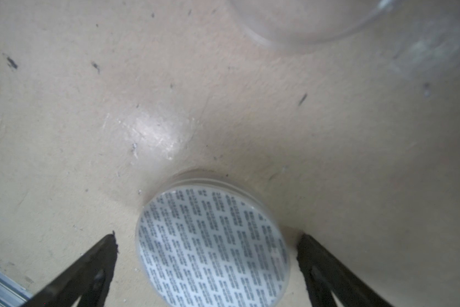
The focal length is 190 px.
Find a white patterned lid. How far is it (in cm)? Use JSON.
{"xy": [214, 254], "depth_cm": 9.5}
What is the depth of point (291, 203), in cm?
9.3
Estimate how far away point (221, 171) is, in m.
0.096
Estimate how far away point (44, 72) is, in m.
0.102
